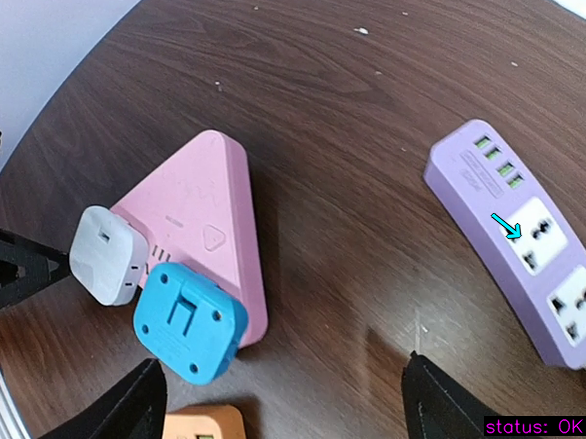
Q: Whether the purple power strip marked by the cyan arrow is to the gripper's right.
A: Yes.
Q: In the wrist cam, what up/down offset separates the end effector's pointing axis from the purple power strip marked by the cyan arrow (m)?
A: Up by 0.011 m.
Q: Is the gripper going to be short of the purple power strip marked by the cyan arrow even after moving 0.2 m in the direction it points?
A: No.
